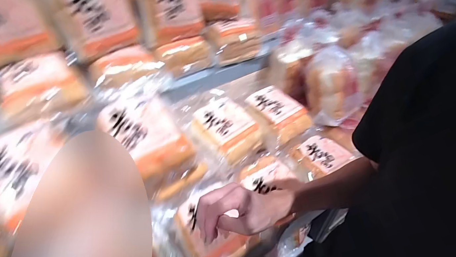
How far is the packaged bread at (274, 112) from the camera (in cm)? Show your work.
Edges: (261, 88), (298, 134)
Real size ≈ 17.3 cm
Apparent size = sqrt((298 - 261)^2 + (134 - 88)^2) = 59 px
Focal length ≈ 240 px
Depth = focal length * real size / apparent size = 240 * 17.3 / 59 = 70.4 cm
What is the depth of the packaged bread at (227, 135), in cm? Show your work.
Edges: (203, 106), (250, 152)
Real size ≈ 18.2 cm
Apparent size = sqrt((250 - 203)^2 + (152 - 106)^2) = 66 px
Depth = focal length * real size / apparent size = 240 * 18.2 / 66 = 66.2 cm
